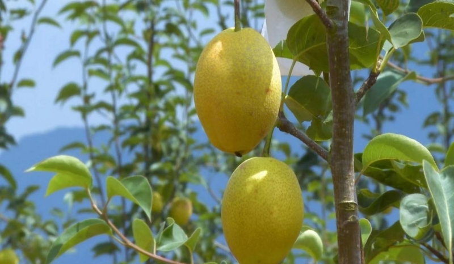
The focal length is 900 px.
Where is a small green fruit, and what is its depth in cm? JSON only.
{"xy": [181, 210], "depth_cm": 238.8}
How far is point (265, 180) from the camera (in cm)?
79.5
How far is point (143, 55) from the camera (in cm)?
268.0
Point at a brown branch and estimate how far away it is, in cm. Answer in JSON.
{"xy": [300, 136], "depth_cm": 82.4}
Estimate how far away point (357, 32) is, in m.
0.810
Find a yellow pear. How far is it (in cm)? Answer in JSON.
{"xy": [237, 90], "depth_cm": 77.6}
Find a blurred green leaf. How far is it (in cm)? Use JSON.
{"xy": [64, 173], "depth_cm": 96.2}
